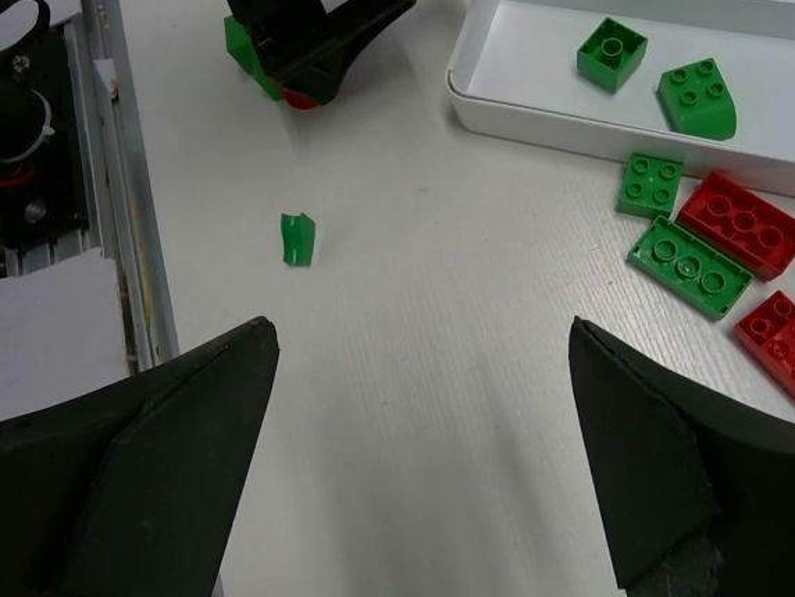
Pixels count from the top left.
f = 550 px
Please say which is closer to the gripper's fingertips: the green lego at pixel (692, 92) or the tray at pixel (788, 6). The green lego
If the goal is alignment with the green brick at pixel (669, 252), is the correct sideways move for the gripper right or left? Right
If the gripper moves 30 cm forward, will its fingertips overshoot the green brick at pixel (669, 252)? Yes
